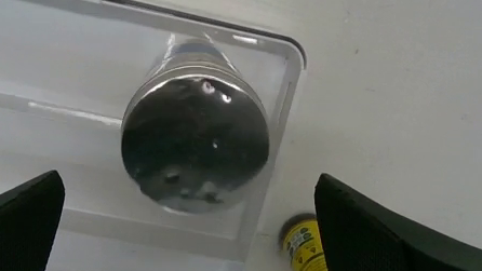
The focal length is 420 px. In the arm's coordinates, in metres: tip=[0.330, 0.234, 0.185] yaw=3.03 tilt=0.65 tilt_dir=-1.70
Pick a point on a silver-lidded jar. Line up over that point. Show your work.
Silver-lidded jar: at (195, 126)
Where the gripper would land: (188, 173)
Gap right in the image ≈ 0.002 m
Gap up in the image ≈ 0.017 m
Image right, in the arm's axes = (cos(yaw), sin(yaw)) = (cos(3.03), sin(3.03)) = (-0.994, 0.111)
Image up, in the arm's axes = (-sin(yaw), cos(yaw)) = (-0.111, -0.994)
Move = gap right · image right + gap up · image up = 0.002 · (-0.994, 0.111) + 0.017 · (-0.111, -0.994) = (-0.004, -0.017) m
Target = tip + move = (0.330, 0.234) + (-0.004, -0.017) = (0.326, 0.217) m
Distance to move = √((-0.004)² + (-0.017)²) = 0.017 m
Lined up already (within 0.02 m)? 0.017 < 0.02, so yes
